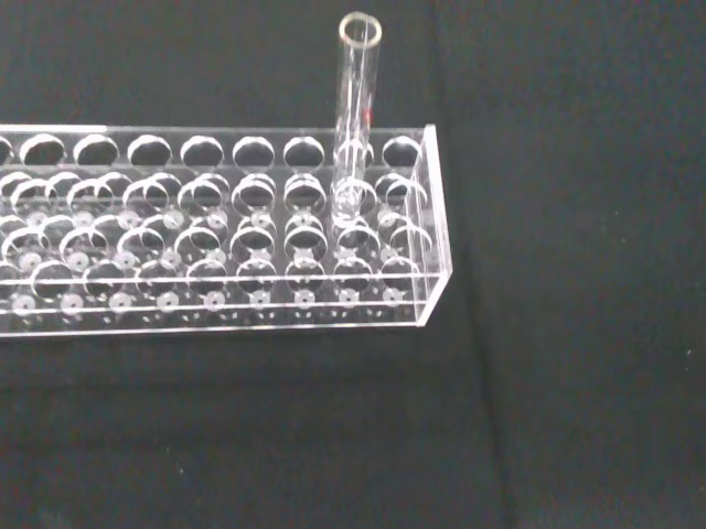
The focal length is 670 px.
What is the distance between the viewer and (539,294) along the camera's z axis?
38.1cm

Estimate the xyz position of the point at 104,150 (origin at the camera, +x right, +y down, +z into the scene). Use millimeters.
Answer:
(-136, -62, 365)

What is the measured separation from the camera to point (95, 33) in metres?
0.434

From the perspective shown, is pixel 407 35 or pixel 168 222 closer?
pixel 168 222

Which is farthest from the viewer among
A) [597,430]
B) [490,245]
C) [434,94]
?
[434,94]

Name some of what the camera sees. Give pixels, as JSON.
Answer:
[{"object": "clear plastic rack", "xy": [221, 254]}, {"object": "clear test tube", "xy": [357, 110]}]

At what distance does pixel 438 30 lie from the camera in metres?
0.458

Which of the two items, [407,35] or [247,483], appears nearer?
[247,483]

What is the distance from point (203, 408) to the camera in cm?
34.0

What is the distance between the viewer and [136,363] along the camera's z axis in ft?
1.137

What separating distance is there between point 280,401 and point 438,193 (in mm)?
132

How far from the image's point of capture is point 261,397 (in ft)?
1.130

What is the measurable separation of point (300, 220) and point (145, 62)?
16.4 centimetres

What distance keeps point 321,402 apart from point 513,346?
10.9 centimetres

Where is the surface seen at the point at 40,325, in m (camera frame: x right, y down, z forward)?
(-0.161, 0.031, 0.347)

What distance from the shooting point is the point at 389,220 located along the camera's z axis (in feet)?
1.188

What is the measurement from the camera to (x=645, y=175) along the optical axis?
42.1cm

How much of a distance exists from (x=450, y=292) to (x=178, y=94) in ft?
0.680
